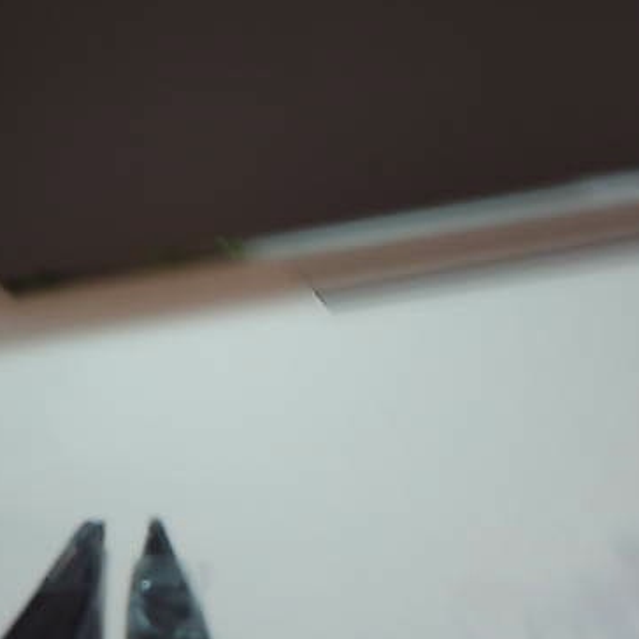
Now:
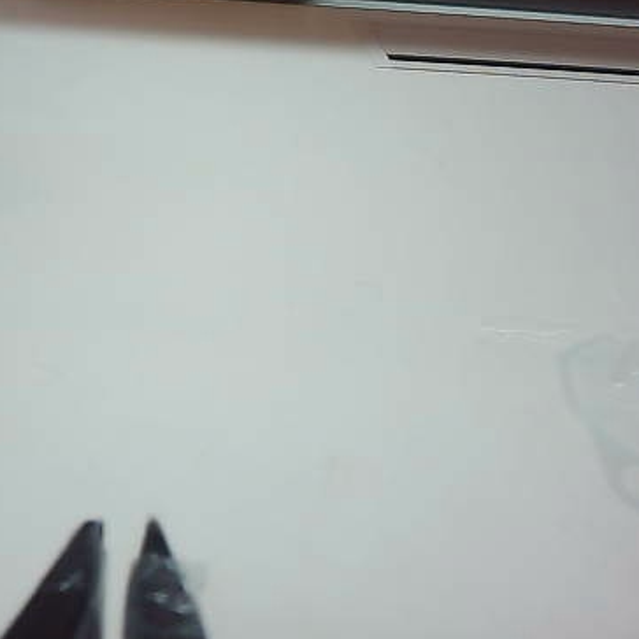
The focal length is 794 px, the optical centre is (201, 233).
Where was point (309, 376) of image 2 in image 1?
out of view
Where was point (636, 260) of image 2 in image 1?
[559, 476]
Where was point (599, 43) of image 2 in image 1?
[496, 241]
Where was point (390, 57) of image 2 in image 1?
[318, 293]
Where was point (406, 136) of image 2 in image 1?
[348, 386]
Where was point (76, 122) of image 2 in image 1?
[64, 444]
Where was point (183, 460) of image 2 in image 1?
out of view
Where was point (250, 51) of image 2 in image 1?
[202, 325]
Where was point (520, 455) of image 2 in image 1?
out of view
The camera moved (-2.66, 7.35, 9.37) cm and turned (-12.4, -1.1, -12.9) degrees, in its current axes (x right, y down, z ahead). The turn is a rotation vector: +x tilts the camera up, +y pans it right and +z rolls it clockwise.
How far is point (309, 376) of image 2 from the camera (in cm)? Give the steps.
Same point in image 1: out of view, so can't triangulate
Depth ≈ 33.1 cm
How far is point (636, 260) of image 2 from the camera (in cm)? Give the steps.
Same point in image 1: (559, 476)
Lens distortion: small
Corrected for the turn = (559, 476) rotated by (12.4, 1.1, 12.9) degrees = (517, 371)
Shift in x = 517 - 636 = -119 px
Pixels from centre = 517 - 201 = 316 px
Depth = (focal length · move right - pixels from centre · move ahead) / shift = (794 · (-2.66) - 316 · 9.37) / (-119) = (-2112.04 - 2960.92) / (-119) = -5072.96 / (-119) = 42.6 cm
